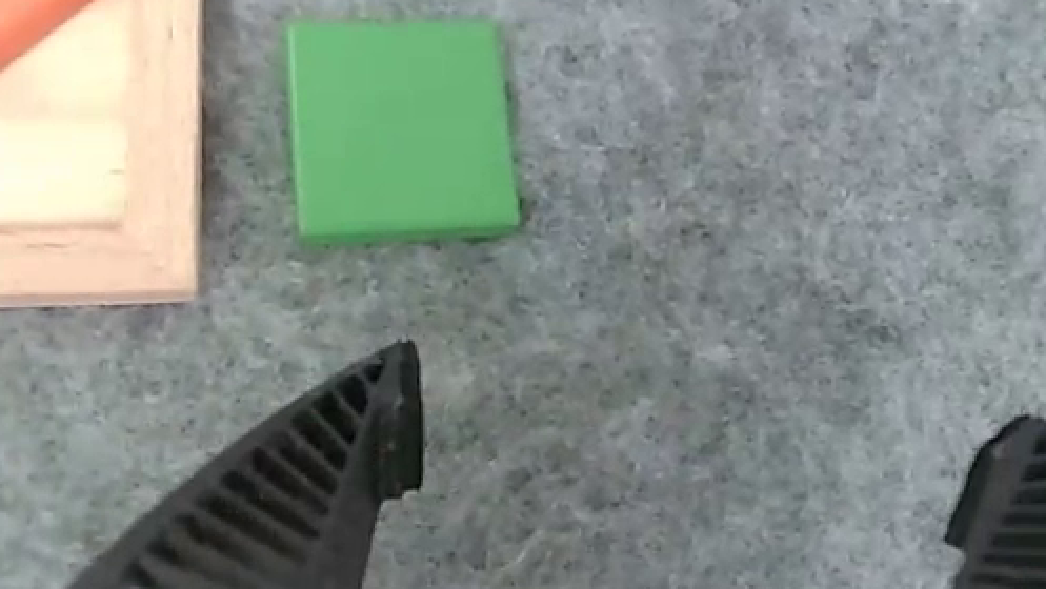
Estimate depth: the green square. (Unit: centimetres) 15.5
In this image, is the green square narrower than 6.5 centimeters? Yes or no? yes
